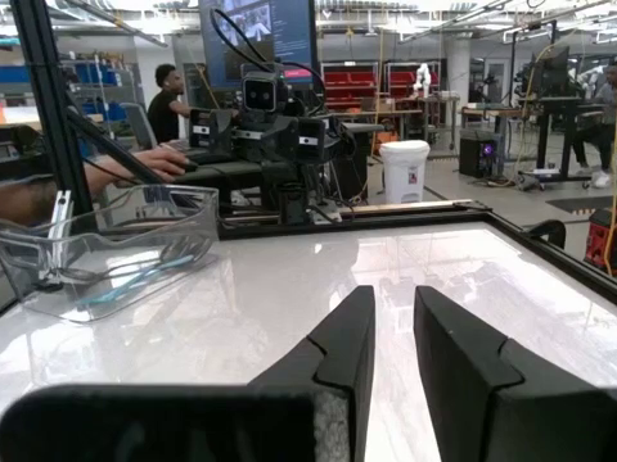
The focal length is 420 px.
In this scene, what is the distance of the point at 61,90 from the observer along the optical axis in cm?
67.3

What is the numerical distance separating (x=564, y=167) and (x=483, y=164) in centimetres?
88.4

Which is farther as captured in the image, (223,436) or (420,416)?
(420,416)

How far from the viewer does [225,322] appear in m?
0.470

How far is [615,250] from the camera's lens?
2.364 m

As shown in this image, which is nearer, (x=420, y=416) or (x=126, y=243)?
(x=420, y=416)

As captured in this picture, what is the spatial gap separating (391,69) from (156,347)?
4.797 m

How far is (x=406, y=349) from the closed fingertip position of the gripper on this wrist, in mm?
316

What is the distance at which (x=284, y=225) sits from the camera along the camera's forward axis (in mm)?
788

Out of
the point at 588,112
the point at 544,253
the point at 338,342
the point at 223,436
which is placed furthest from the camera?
the point at 588,112

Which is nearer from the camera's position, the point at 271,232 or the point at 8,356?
the point at 8,356

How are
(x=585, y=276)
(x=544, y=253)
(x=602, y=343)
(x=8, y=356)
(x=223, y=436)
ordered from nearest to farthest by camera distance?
(x=223, y=436), (x=602, y=343), (x=8, y=356), (x=585, y=276), (x=544, y=253)

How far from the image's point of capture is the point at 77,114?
68.7 centimetres

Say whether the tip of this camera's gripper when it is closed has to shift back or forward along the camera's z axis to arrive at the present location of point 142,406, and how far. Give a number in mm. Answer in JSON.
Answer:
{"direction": "back", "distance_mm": 71}

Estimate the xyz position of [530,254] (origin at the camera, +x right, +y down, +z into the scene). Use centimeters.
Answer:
(34.6, 3.7, 61.4)

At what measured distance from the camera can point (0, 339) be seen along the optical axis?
46.8 centimetres

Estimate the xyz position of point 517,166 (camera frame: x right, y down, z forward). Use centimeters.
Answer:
(248.4, -77.3, 470.5)

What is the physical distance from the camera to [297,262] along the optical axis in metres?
0.640

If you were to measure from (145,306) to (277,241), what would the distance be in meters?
0.269

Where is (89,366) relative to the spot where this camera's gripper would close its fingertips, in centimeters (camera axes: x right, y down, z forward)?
(-22.4, 10.7, 29.9)

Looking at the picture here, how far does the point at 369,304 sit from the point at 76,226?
73.4 cm

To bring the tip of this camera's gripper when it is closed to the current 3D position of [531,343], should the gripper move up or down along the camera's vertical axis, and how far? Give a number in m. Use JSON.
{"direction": "down", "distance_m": 0.094}

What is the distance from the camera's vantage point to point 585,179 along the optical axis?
14.627ft

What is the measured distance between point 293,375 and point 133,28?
5061 millimetres

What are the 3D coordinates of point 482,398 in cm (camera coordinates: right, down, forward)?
(2.6, 2.5, 5.9)

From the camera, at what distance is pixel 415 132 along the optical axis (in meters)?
4.948

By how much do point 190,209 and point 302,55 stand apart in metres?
0.637
